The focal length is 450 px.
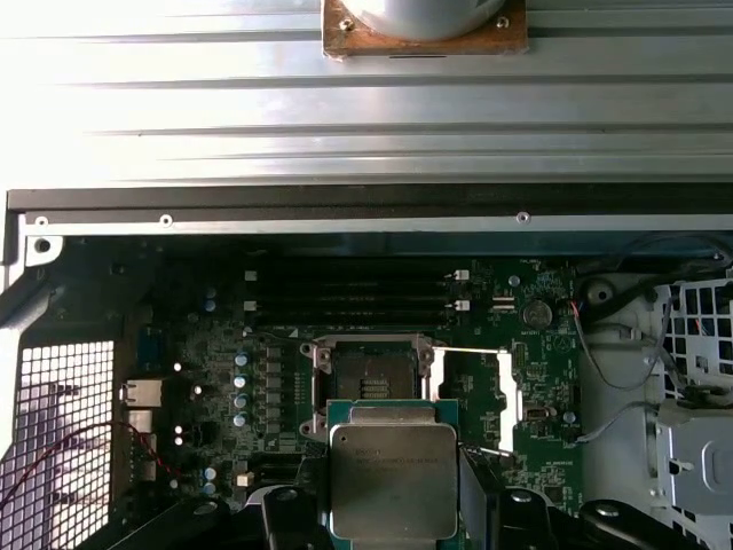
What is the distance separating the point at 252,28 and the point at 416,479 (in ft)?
1.170

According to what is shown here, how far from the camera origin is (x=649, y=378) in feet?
1.059

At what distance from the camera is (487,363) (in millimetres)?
315

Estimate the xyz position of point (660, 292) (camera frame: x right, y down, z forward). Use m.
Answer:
(0.210, 0.009, 0.321)

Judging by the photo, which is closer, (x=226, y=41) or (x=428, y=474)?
(x=428, y=474)

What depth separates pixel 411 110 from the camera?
0.350m

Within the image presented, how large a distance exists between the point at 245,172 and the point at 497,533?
0.312 m

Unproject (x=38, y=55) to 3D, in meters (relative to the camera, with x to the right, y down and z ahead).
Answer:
(-0.265, -0.181, 0.361)

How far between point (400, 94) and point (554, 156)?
5.03 inches

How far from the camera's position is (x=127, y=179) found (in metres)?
0.350

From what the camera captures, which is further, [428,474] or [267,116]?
[267,116]

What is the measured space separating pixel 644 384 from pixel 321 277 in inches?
9.62

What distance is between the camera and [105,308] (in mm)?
248

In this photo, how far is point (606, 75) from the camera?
1.140 ft

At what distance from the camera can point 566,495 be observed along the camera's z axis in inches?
12.07

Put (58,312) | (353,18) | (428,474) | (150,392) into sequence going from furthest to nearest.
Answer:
(353,18)
(150,392)
(58,312)
(428,474)

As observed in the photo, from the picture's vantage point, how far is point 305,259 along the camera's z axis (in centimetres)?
32.3

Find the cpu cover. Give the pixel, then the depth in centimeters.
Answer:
[512, 395], 26.0 centimeters
